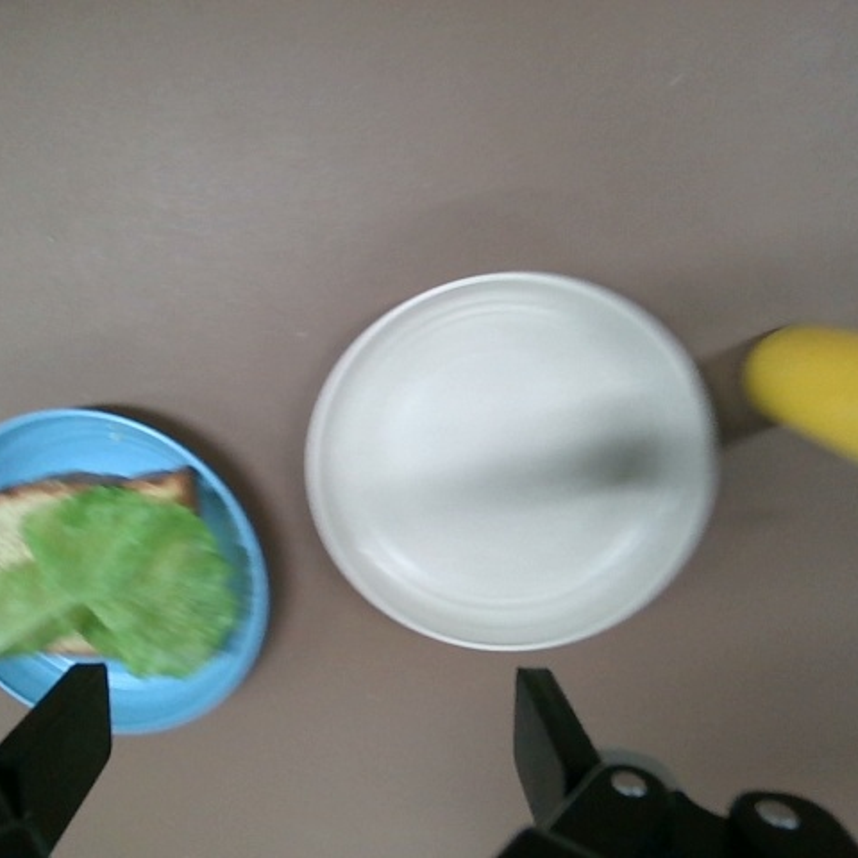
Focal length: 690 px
If a robot told to pick up whichever of the lettuce or the yellow bottle at column 851, row 388 is on the left grabbed the wrong one, which did it grab?
=> The yellow bottle.
Is a leftward sweep from the image centre the one that risks meeting the lettuce?
=> Yes.
Consider two claims. First: the lettuce is farther from the lens than the yellow bottle at column 851, row 388. Second: the yellow bottle at column 851, row 388 is farther from the lens than the lettuce. Which one is correct, the second claim or the first claim?
=> The first claim.
